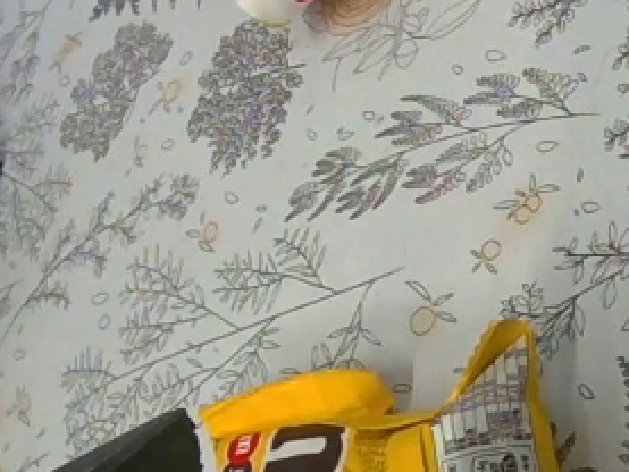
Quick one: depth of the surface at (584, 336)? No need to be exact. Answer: I'd say 0.23 metres.
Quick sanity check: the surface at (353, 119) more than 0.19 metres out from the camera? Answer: yep
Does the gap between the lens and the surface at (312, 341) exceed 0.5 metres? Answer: nope
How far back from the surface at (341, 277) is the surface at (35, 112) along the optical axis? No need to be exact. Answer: 0.18 metres behind.
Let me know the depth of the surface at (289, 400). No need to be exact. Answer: 0.27 metres or so.
